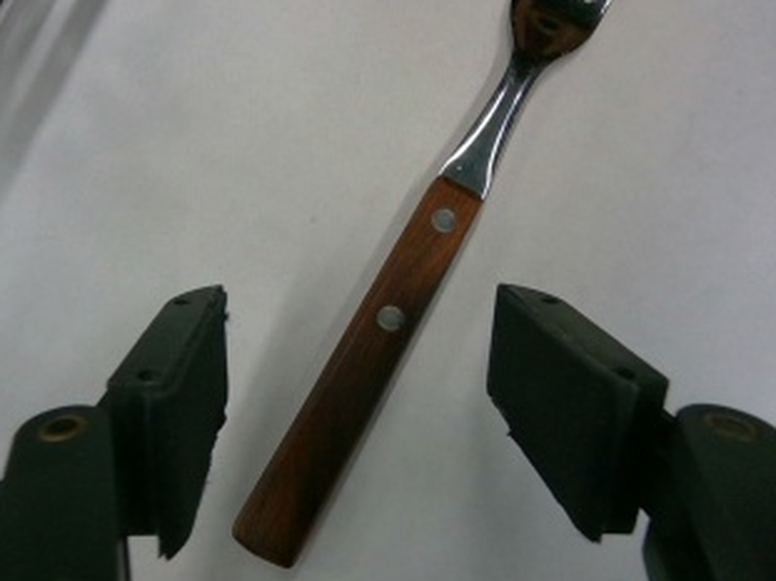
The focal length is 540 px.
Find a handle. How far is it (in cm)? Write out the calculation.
Pixel: (300, 477)
Edges: (258, 554), (455, 185)
Size in pixels = sqrt((455 - 258)^2 + (554 - 185)^2) = 418 px
Actual size ≈ 9.7 cm
Distance = focal length * actual size / size in pixels = 540 * 9.7 / 418 = 12.5 cm
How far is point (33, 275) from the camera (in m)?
0.137
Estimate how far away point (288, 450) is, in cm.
12.4
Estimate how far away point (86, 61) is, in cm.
14.4
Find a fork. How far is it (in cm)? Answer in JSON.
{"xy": [557, 13], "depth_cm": 13.9}
